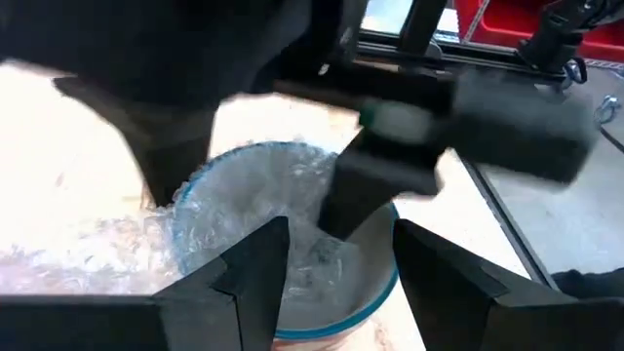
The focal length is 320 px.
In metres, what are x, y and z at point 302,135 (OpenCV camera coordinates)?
(-0.010, -0.036, 0.260)

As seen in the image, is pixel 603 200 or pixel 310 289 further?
pixel 603 200

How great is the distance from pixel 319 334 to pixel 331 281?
0.018 meters

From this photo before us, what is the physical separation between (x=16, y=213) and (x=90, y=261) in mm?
55

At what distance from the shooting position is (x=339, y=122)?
279mm

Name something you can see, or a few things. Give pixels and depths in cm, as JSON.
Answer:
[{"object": "bunched wrap", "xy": [303, 234], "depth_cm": 11.5}]

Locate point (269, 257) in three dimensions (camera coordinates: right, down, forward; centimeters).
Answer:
(-1.2, 2.0, 8.1)

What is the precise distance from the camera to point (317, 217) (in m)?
0.118

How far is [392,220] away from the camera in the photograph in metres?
0.116

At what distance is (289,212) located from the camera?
0.395 feet

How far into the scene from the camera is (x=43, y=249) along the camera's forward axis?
0.539ft

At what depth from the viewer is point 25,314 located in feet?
0.111

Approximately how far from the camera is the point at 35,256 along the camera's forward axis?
0.161m

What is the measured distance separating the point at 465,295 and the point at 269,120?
0.225 meters

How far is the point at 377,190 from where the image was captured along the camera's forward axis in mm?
97

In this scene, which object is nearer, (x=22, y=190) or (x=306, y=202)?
(x=306, y=202)

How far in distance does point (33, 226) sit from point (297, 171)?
6.14 inches

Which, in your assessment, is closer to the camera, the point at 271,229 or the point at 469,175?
the point at 271,229
